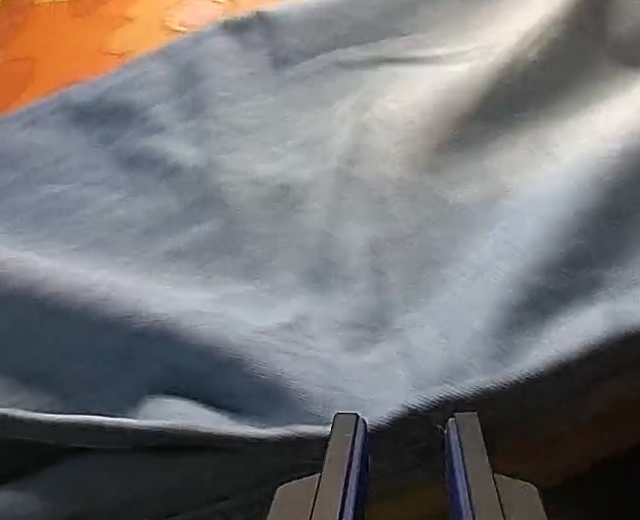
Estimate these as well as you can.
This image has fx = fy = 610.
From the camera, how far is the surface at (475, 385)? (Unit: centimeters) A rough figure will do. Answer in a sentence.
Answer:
The surface at (475, 385) is at a depth of 15 cm.
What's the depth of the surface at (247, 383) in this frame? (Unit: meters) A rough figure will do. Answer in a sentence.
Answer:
The camera sees the surface at (247, 383) at a depth of 0.17 m.
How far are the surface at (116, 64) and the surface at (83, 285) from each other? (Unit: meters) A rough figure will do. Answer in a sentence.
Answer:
From the surface at (116, 64) to the surface at (83, 285) it is 0.15 m.
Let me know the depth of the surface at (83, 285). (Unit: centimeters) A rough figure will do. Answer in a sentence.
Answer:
From the lens, the surface at (83, 285) is about 19 cm away.
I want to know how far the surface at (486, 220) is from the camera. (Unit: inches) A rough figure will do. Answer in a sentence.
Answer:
Relative to the camera, the surface at (486, 220) sits at a depth of 7 in.
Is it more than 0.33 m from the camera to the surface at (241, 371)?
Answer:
No.
